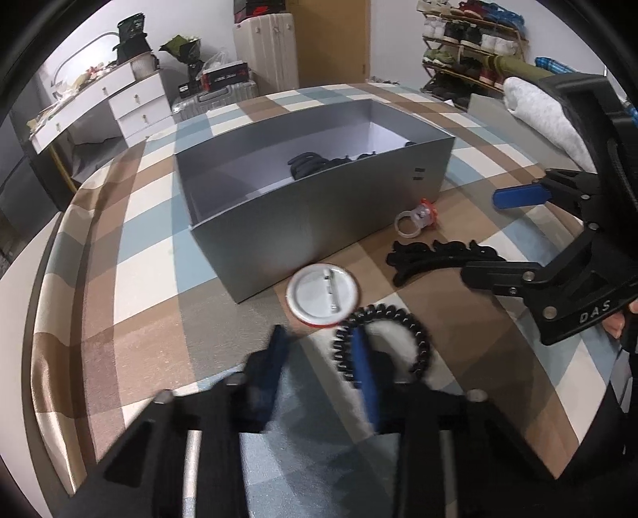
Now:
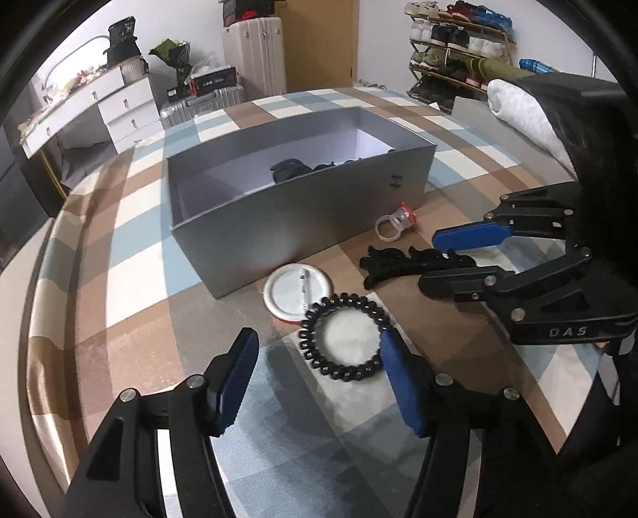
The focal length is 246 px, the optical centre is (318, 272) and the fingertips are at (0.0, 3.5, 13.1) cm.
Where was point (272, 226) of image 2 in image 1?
[293, 225]
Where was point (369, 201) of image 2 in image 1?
[390, 196]
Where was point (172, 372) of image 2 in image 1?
[182, 372]
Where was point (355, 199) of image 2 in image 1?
[376, 194]
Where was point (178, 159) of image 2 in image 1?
[190, 154]
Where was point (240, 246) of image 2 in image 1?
[261, 246]
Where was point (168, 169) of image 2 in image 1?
[180, 164]
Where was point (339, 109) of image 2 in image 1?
[350, 102]
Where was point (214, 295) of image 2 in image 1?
[235, 299]
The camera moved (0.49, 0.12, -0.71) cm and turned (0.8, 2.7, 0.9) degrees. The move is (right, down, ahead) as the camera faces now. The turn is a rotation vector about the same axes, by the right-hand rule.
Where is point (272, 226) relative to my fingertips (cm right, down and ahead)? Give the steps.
Same point in image 1: (293, 225)
Lens distortion: small
With the camera's turn undone = (293, 225) rotated by (-0.8, -2.7, -0.9) degrees = (281, 229)
Parallax in x = 281 - 272 = 9 px, too small to triangulate
Depth by eye: about 13.0 cm
Right of the camera = (x - centre x) * depth / focal length = (272 - 318) * 13.0 / 246 = -2.4 cm
Down from the camera = (y - centre y) * depth / focal length = (226 - 272) * 13.0 / 246 = -2.4 cm
From the fingertips = (right, down, depth) - fingertips = (-2.4, -2.4, 13.0) - (0.0, 3.5, 13.1) = (-2.4, -5.9, -0.1) cm
If I closed now, would that point be between the fingertips? no
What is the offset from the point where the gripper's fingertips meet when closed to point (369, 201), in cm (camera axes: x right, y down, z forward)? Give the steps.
Same point in image 1: (390, 196)
Lens distortion: small
With the camera's turn undone = (390, 196) rotated by (-0.8, -2.7, -0.9) degrees = (376, 200)
Parallax in x = 376 - 369 = 7 px, too small to triangulate
Depth by eye: about 15.7 cm
Right of the camera: about 3.4 cm
Down from the camera: about -4.8 cm
From the fingertips = (right, down, depth) - fingertips = (3.4, -4.8, 15.7) - (0.0, 3.5, 13.1) = (3.4, -8.3, 2.6) cm
If I closed now, would that point be between the fingertips? no
